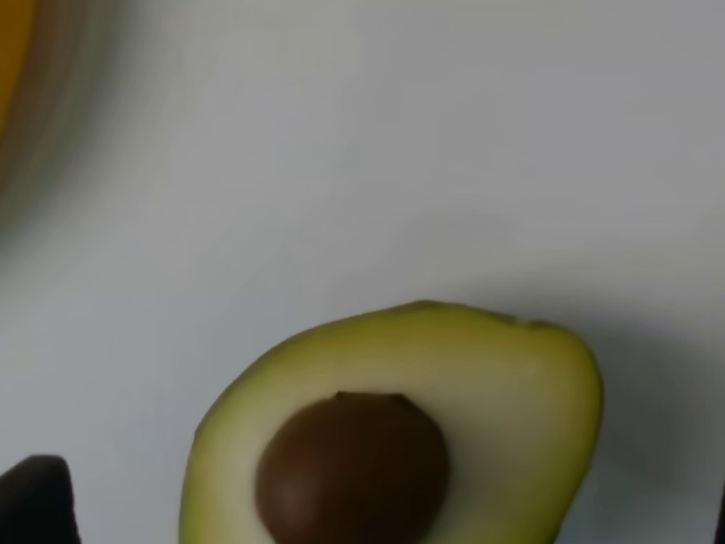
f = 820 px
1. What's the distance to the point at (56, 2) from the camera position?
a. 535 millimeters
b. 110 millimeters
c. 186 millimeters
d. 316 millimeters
c
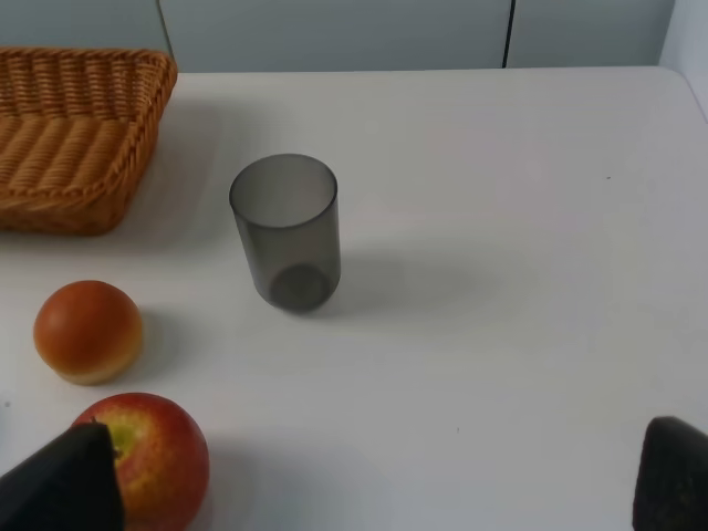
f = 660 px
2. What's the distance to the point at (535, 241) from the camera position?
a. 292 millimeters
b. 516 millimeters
b
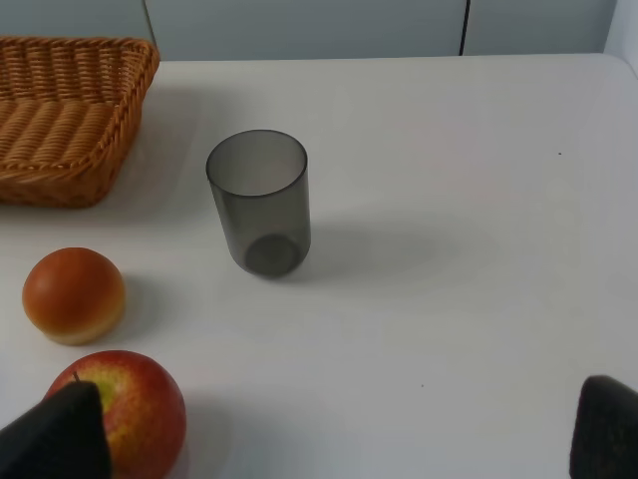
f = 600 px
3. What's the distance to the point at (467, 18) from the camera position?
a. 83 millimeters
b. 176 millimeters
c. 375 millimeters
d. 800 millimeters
d
